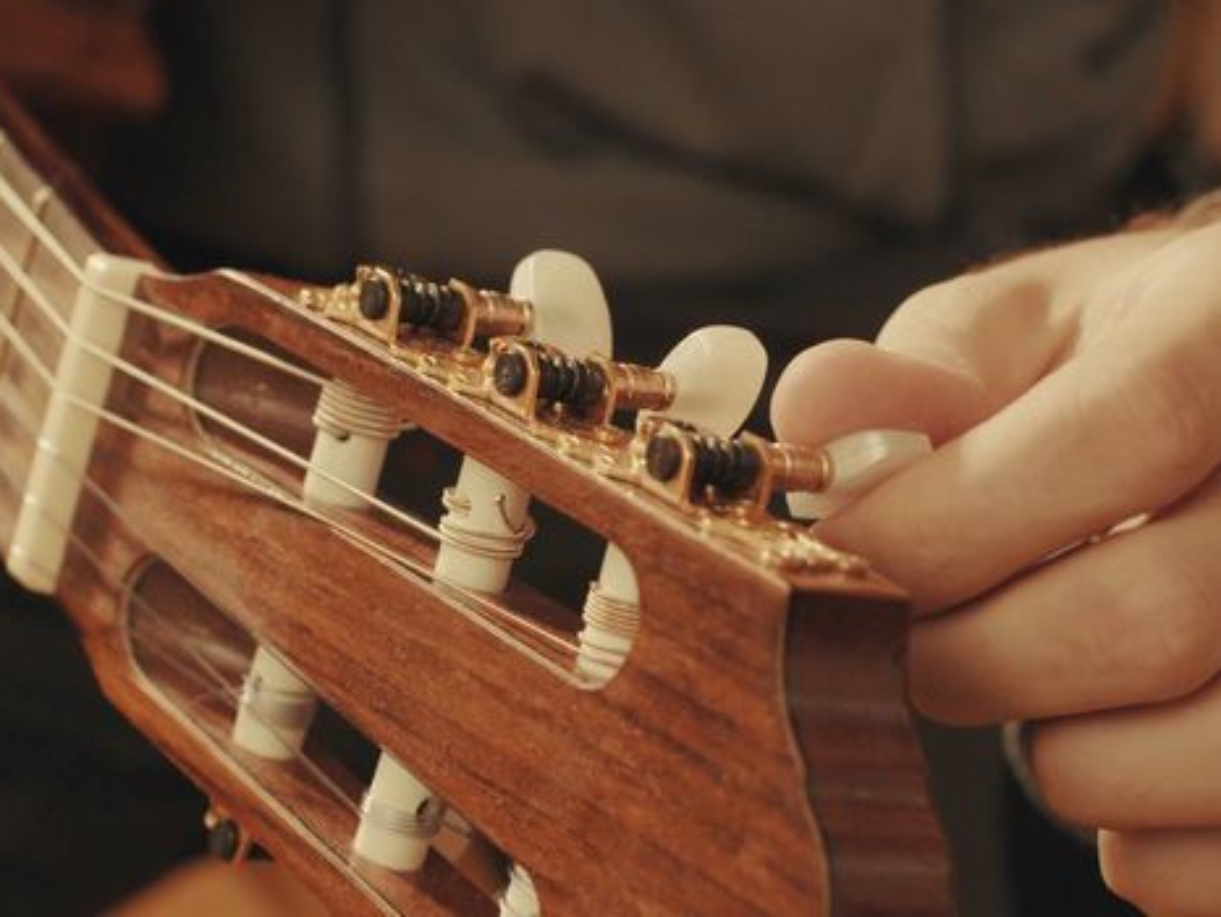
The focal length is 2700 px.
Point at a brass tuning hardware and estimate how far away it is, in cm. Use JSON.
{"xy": [423, 307], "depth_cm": 37.2}
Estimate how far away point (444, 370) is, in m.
0.36
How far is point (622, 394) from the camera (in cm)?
35.3
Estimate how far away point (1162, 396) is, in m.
0.35
